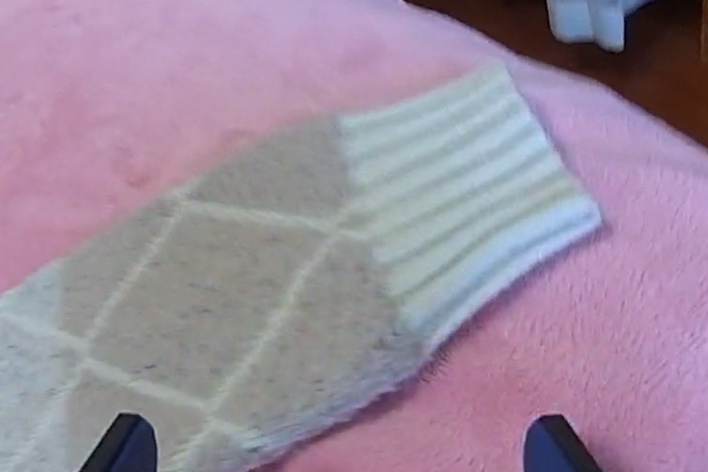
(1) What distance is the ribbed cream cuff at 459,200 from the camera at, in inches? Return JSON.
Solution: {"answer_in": 6.4}
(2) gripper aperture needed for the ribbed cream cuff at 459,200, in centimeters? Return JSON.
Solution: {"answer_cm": 6.3}
